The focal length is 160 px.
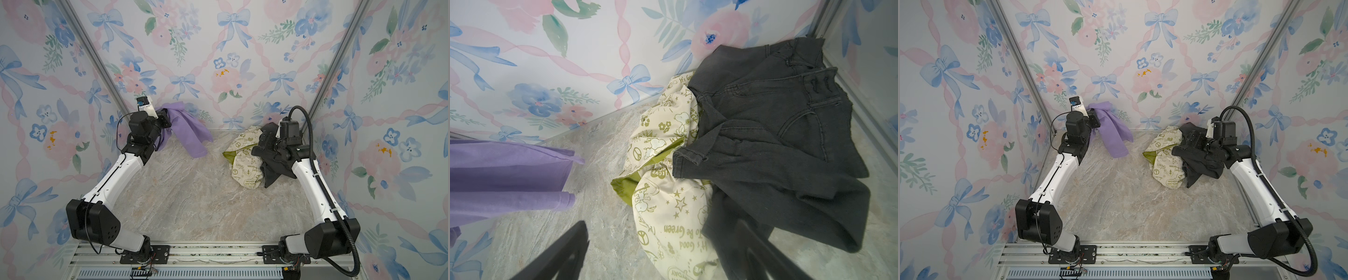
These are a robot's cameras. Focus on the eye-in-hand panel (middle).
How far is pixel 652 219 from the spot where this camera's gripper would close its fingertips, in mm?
227

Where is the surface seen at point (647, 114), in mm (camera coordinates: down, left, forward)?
(-59, 37, 389)

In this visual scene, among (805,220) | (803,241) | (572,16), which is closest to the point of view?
(805,220)

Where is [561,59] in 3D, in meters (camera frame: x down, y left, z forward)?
(-0.193, 0.257, 0.399)

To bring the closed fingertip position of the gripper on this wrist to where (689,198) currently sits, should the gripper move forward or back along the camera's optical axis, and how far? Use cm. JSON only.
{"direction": "forward", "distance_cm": 20.0}

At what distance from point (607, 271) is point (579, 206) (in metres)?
0.188

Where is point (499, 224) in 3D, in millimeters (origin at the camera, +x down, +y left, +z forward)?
(301, 619, 592)

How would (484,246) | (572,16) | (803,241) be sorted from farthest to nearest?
1. (484,246)
2. (572,16)
3. (803,241)

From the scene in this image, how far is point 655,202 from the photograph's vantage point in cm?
31.5

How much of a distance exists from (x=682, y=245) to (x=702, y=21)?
1.439ft

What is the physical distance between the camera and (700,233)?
26.8cm

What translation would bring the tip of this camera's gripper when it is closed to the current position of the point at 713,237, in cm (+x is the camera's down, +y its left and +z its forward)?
(9.3, -8.0, 14.9)

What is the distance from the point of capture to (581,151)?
0.557m

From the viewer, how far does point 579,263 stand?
79 millimetres

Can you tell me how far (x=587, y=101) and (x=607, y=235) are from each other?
0.391 meters

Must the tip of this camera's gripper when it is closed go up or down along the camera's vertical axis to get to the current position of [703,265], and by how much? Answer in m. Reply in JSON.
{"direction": "down", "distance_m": 0.142}

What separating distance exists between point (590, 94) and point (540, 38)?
176 mm

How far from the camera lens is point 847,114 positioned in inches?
10.85

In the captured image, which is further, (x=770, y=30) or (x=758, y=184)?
(x=770, y=30)

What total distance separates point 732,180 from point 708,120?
0.116 meters

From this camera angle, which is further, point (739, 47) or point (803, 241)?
point (739, 47)

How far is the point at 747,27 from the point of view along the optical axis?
0.384 m

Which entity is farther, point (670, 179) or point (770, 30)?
point (770, 30)

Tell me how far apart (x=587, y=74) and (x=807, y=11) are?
570mm

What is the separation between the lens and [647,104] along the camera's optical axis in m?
0.514

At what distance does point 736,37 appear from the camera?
1.319 ft

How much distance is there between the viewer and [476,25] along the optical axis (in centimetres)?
31.8
